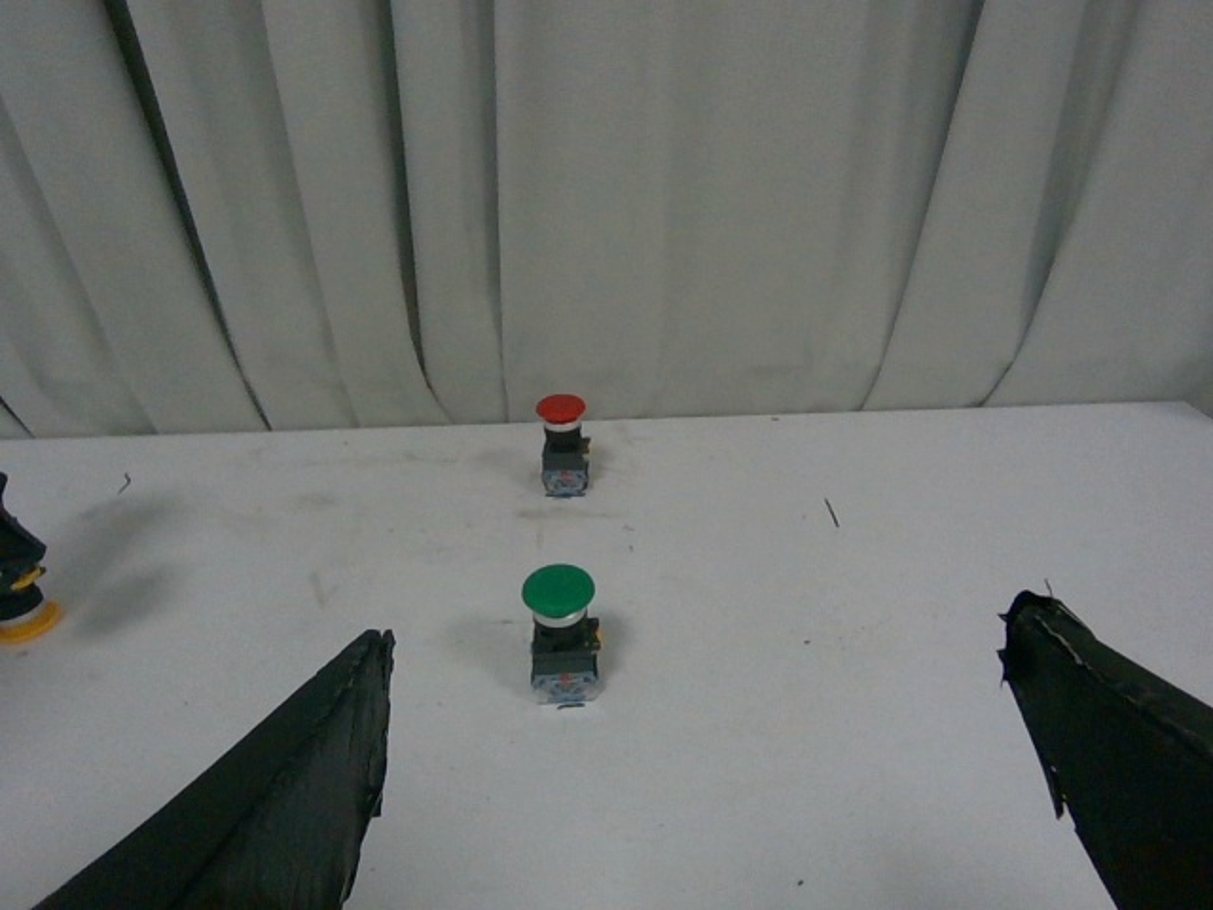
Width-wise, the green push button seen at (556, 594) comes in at three centimetres.
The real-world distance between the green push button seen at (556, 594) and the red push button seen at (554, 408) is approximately twenty-two centimetres.
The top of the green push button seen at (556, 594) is eight centimetres above the table.
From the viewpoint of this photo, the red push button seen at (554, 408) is fifty-eight centimetres away.
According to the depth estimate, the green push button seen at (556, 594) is thirty-nine centimetres from the camera.
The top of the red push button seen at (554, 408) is seven centimetres above the table.
